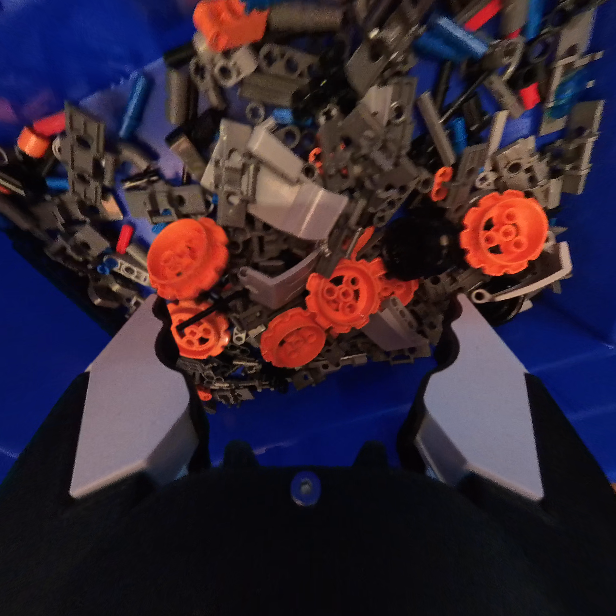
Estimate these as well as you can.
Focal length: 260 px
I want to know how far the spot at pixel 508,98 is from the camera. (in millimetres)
approx. 108 mm
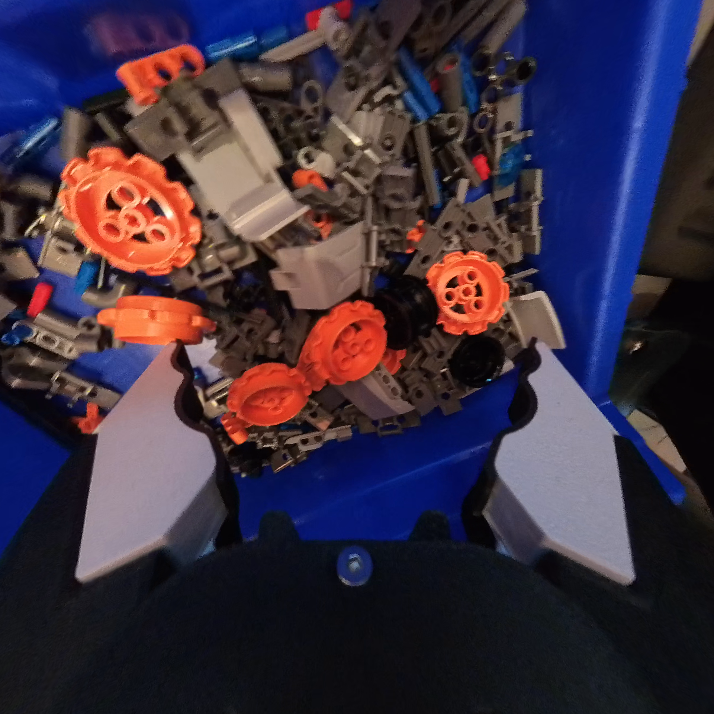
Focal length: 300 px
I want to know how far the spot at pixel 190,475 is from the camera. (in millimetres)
approx. 68 mm
